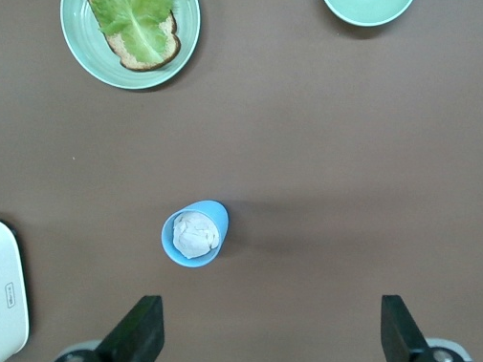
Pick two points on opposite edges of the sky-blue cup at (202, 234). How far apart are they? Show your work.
Real span ≈ 8.4 cm
Endpoints: (162, 234), (225, 234)
Apparent span = 225 − 162 = 63 px
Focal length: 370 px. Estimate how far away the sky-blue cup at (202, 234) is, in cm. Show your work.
Depth = focal length × real span / apparent span = 370 × 8.4 / 63 = 49.3 cm
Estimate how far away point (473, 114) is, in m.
0.556
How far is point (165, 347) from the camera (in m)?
0.620
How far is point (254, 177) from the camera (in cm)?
57.6
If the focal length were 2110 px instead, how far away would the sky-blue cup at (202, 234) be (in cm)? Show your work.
Depth = focal length × real span / apparent span = 2110 × 8.4 / 63 = 281.3 cm
